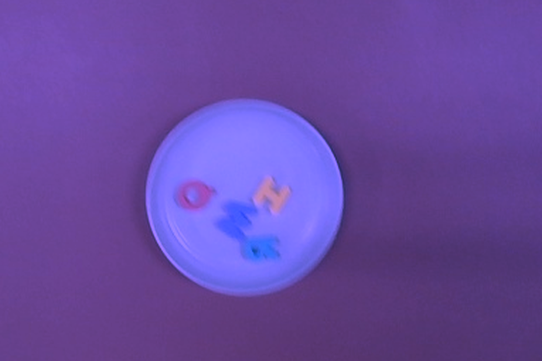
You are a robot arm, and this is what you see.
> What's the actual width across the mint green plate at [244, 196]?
Approximately 0.200 m
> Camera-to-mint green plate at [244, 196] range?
Approximately 0.580 m
